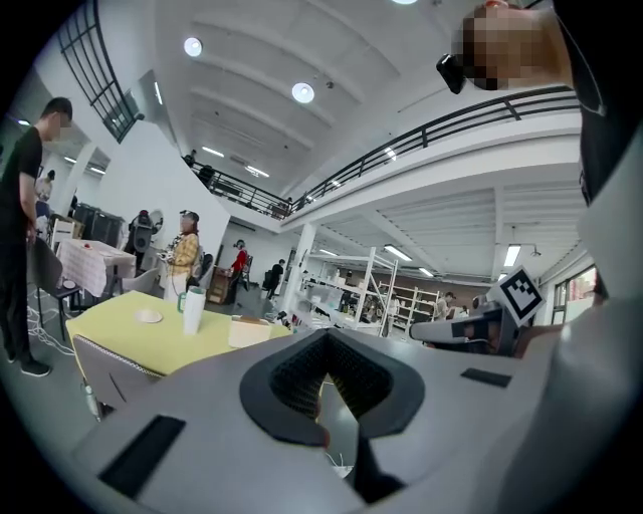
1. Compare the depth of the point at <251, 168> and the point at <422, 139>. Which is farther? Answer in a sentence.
The point at <251, 168>, it's more distant.
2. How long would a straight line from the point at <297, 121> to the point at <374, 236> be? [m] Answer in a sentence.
My estimate is 5.04 m.
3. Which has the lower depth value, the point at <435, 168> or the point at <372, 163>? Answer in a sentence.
Pretty sure it's the point at <435, 168>.
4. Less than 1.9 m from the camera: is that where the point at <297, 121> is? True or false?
false
